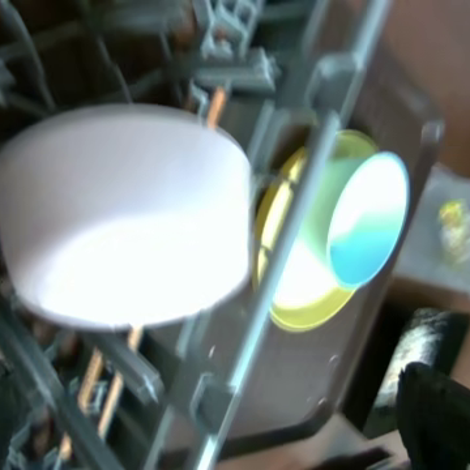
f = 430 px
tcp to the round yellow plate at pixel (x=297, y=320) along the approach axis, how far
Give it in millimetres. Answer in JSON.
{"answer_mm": 260}
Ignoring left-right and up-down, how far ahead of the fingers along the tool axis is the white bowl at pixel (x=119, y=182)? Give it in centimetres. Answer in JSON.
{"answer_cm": 7.3}
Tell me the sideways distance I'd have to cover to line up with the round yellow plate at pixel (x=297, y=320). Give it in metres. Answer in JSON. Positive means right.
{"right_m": 0.091}
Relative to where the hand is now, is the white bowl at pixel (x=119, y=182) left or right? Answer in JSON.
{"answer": "left"}
